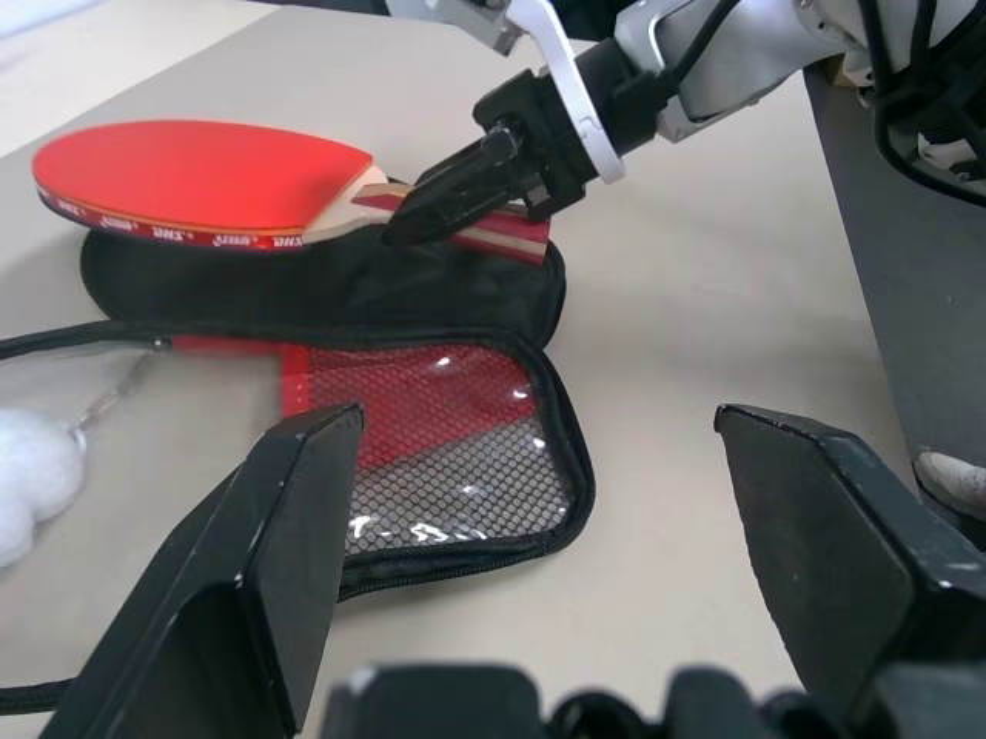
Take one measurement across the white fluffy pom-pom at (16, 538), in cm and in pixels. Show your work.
Real span ~ 2.3 cm
Endpoints: (16, 498), (16, 561)
Span in pixels = 561 - 498 = 63 px
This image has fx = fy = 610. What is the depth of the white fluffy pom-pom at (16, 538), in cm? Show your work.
Distance = focal length * real span / span in pixels = 610 * 2.3 / 63 = 22.3 cm
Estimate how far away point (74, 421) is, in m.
0.267
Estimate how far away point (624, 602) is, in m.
0.216
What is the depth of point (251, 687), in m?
0.064
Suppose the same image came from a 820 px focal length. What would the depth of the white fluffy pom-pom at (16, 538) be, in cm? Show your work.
Distance = focal length * real span / span in pixels = 820 * 2.3 / 63 = 29.9 cm
